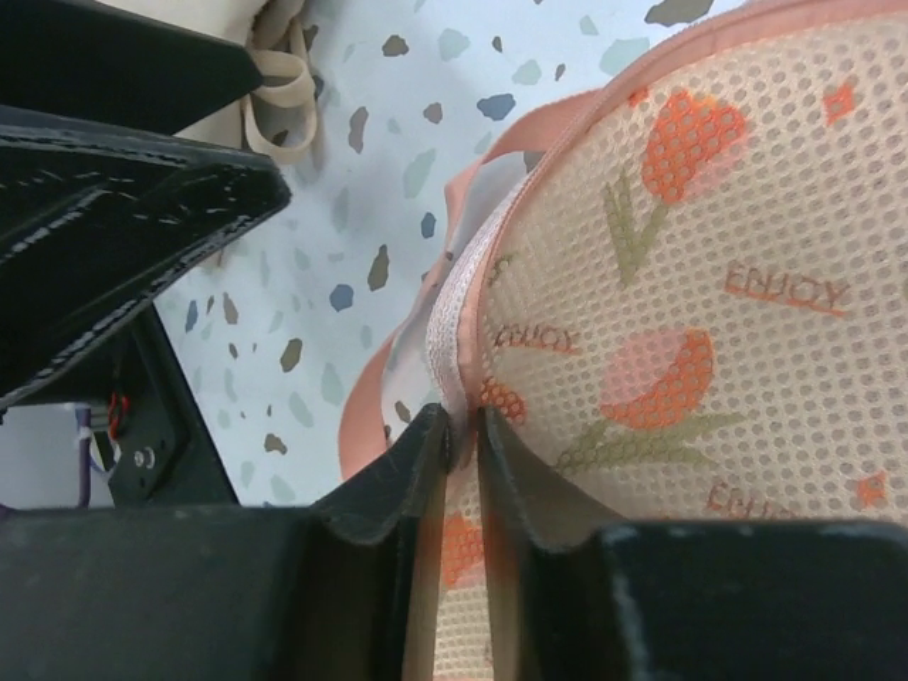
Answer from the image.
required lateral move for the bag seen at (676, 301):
right
